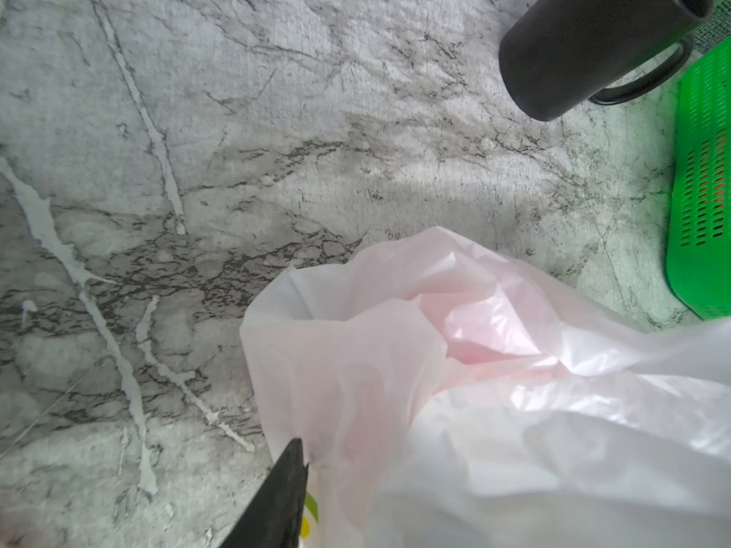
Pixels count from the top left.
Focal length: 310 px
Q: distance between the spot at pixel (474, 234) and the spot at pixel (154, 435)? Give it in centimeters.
20.6 cm
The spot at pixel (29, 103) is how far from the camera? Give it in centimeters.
12.1 cm
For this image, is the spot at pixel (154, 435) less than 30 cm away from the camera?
yes
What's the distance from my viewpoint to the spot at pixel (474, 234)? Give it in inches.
8.4 in
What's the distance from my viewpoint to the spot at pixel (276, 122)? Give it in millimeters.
164 mm
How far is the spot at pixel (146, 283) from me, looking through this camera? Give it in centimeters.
12.9 cm
